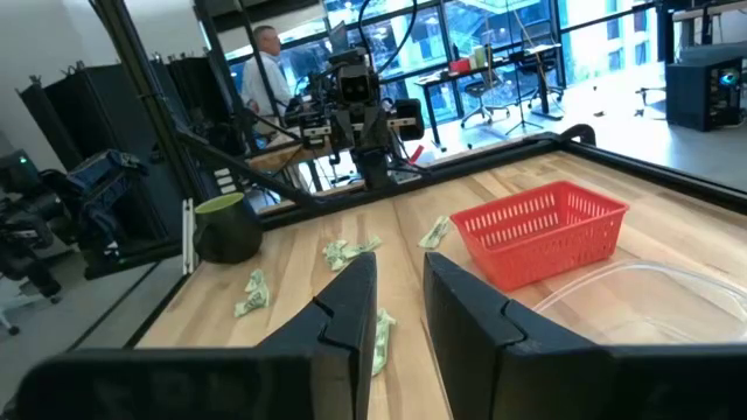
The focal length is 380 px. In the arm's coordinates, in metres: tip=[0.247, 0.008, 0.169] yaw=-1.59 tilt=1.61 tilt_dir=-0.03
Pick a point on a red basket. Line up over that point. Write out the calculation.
Red basket: at (519, 257)
Where the gripper would land: below the image
Error right in the image ≈ 0.094 m
Error up in the image ≈ 0.236 m
Image right, in the arm's axes = (cos(yaw), sin(yaw)) = (cos(-1.59), sin(-1.59)) = (-0.019, -1.000)
Image up, in the arm's axes = (-sin(yaw), cos(yaw)) = (1.000, -0.019)
Move = error right × image right + error up × image up = 0.094 × (-0.019, -1.000) + 0.236 × (1.000, -0.019) = (0.234, -0.098) m
New position = tip + move = (0.247, 0.008) + (0.234, -0.098) = (0.481, -0.090) m
Length of the move = √(0.234² + (-0.098)²) = 0.254 m
Lined up before the move (within 0.02 m)? 0.254 ≥ 0.02, so no
